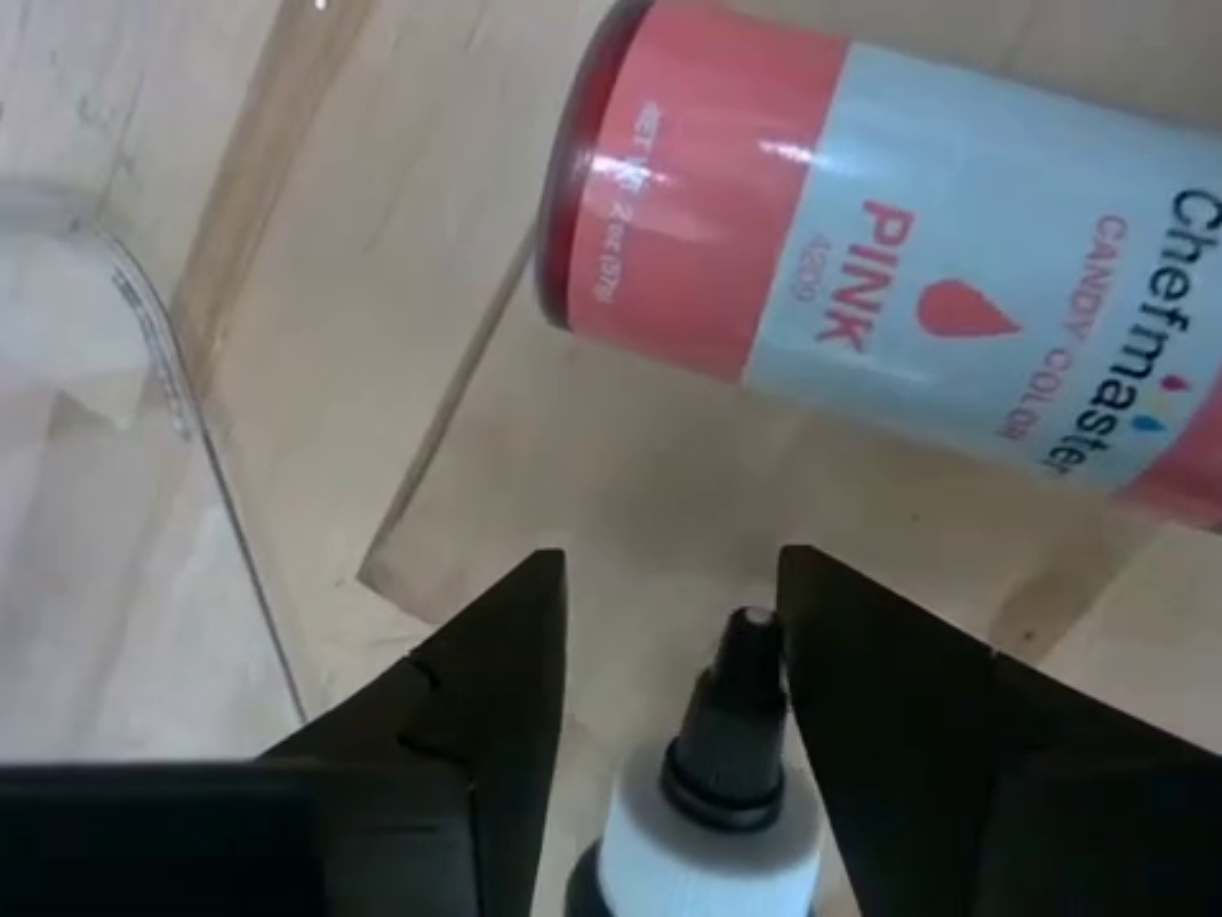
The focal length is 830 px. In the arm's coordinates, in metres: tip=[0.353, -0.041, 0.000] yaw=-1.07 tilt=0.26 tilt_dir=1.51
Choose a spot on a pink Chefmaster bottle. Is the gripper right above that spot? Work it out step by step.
Pink Chefmaster bottle: at (999, 281)
Going straight down, the gripper lands at: (702, 572)
Error right in the image ≈ 0.028 m
Error up in the image ≈ 0.041 m
Image right, in the arm's axes = (cos(yaw), sin(yaw)) = (cos(-1.07), sin(-1.07)) = (0.480, -0.877)
Image up, in the arm's axes = (-sin(yaw), cos(yaw)) = (0.877, 0.480)
Move = error right × image right + error up × image up = 0.028 × (0.480, -0.877) + 0.041 × (0.877, 0.480) = (0.049, -0.005) m
New position = tip + move = (0.353, -0.041) + (0.049, -0.005) = (0.402, -0.046) m
Length of the move = √(0.049² + (-0.005)²) = 0.049 m
Lined up (within 0.02 m)? 0.049 ≥ 0.02, so no
